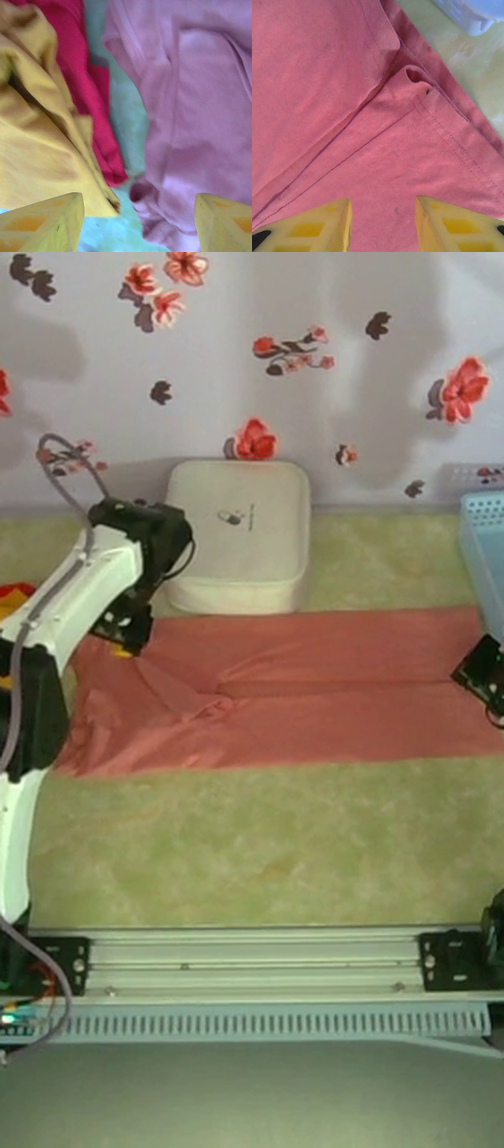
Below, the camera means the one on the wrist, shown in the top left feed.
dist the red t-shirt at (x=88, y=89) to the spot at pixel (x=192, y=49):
9cm
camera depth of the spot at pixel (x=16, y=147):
19cm
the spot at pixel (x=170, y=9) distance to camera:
15cm
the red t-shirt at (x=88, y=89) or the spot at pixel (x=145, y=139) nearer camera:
the red t-shirt at (x=88, y=89)
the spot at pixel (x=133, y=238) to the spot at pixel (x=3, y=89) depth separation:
15cm
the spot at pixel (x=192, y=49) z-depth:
16cm
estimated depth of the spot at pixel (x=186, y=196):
17cm
